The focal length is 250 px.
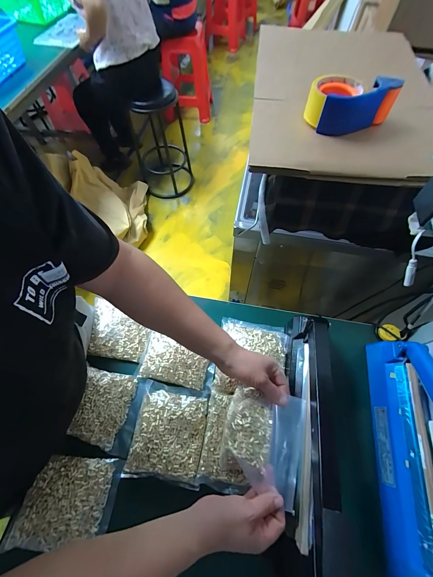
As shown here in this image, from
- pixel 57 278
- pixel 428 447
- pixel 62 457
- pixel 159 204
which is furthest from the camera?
pixel 159 204

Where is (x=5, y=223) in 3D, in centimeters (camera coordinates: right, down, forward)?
(-15.9, -4.9, 18.8)

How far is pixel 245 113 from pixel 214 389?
2447 millimetres

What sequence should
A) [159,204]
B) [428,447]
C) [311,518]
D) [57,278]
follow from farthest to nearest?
[159,204] > [428,447] > [311,518] > [57,278]

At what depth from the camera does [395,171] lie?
0.405 metres

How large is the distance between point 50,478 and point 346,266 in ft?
2.659

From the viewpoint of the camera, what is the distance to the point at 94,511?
45.6 cm

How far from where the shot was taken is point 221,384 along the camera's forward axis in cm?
52.0

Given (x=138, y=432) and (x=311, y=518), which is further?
(x=138, y=432)

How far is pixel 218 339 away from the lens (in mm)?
420

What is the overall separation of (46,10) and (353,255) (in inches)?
76.38

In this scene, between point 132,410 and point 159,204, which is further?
point 159,204

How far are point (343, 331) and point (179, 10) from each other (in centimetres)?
218.6

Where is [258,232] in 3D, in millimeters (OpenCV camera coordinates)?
(98, -132, 587)

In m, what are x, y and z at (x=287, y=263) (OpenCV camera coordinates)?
(0.210, -0.074, 0.738)

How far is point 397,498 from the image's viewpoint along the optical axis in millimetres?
427

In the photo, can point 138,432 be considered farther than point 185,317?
Yes

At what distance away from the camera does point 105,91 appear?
4.004 feet

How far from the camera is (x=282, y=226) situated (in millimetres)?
534

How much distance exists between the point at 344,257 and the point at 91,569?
0.709 metres

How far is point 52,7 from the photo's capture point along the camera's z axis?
128.7 cm

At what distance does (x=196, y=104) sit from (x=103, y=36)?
1008 mm

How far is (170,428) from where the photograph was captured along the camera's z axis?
50.1cm
